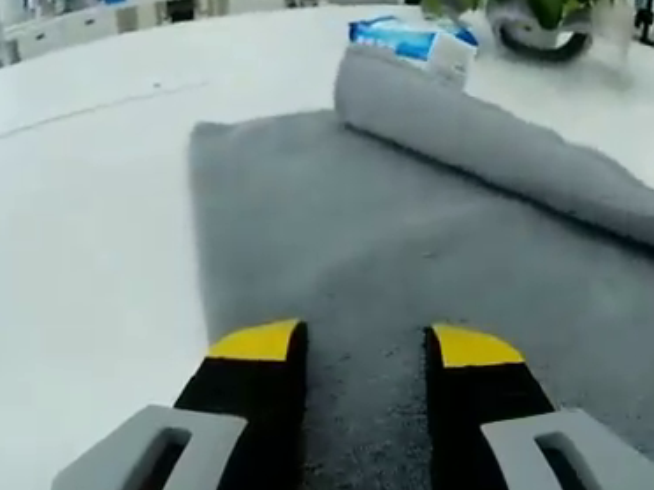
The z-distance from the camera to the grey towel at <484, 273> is 15 cm.
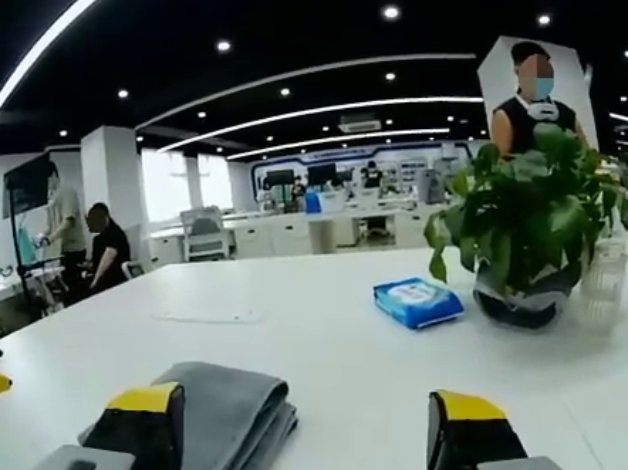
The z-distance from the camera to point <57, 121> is 284 cm.
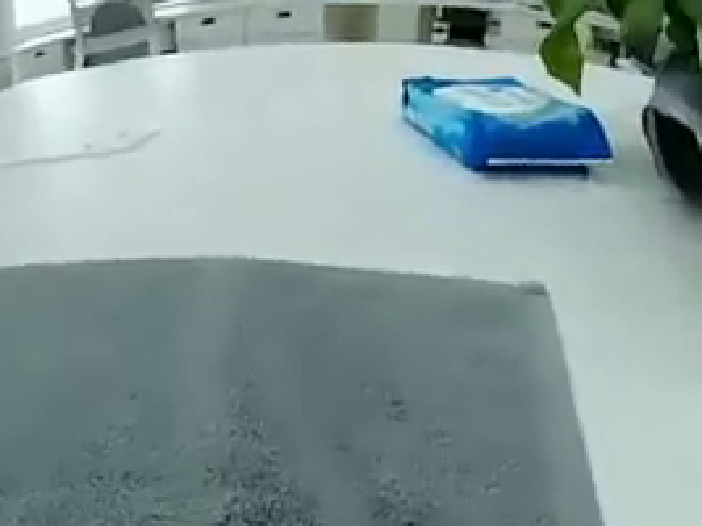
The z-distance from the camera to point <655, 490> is 14 cm.
